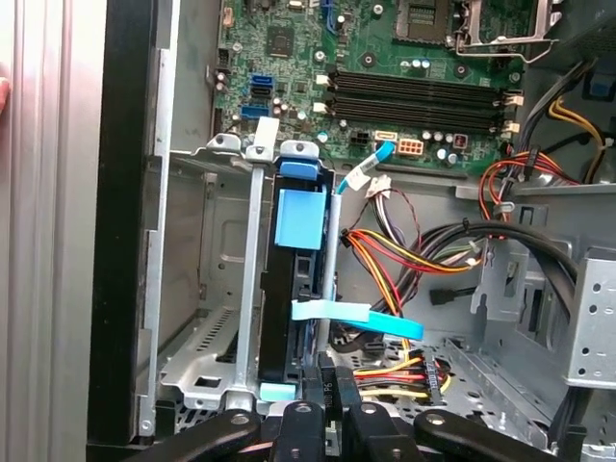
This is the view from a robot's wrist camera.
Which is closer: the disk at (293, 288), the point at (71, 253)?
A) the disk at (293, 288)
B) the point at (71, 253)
A) the disk at (293, 288)
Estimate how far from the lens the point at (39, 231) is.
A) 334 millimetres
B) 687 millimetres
A) 334 millimetres
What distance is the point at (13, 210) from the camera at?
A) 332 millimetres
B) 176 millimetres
A) 332 millimetres
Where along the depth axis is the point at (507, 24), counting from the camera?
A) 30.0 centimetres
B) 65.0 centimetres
A) 30.0 centimetres
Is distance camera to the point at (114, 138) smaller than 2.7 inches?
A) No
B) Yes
A) No
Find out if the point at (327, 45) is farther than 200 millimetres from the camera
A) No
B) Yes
B) Yes
